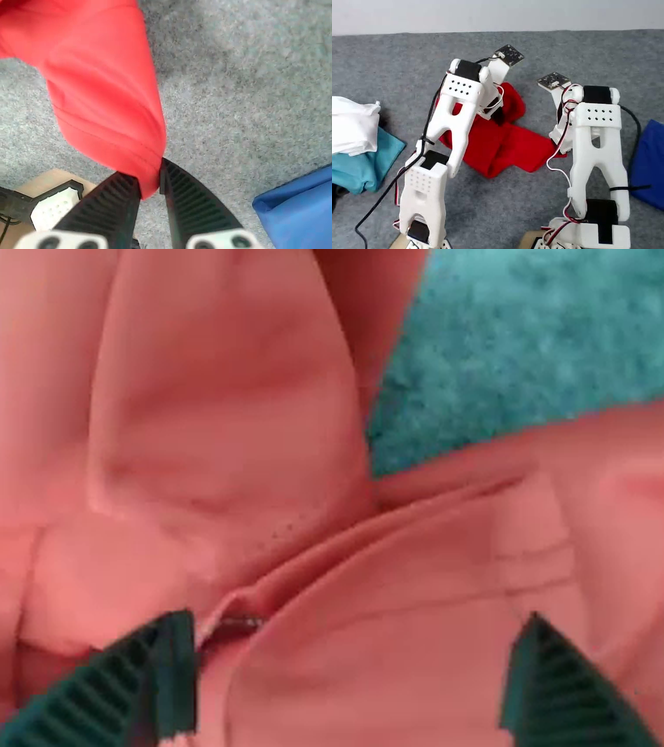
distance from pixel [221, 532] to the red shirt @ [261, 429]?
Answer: 2.2 centimetres
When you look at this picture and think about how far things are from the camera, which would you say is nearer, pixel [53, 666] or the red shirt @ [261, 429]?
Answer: The red shirt @ [261, 429]
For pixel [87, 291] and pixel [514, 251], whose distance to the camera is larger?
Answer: Pixel [514, 251]
